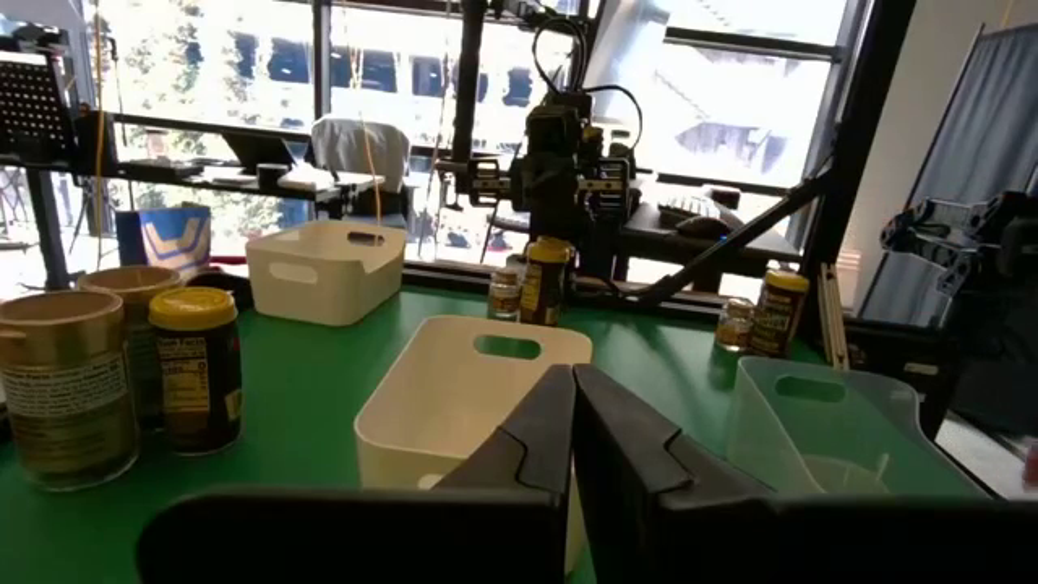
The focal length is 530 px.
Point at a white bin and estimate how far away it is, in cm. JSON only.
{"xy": [326, 266], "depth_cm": 56.7}
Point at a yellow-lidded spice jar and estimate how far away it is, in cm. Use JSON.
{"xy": [192, 315], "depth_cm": 33.2}
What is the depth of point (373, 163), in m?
3.032
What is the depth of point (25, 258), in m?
2.916
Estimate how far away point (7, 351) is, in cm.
27.5
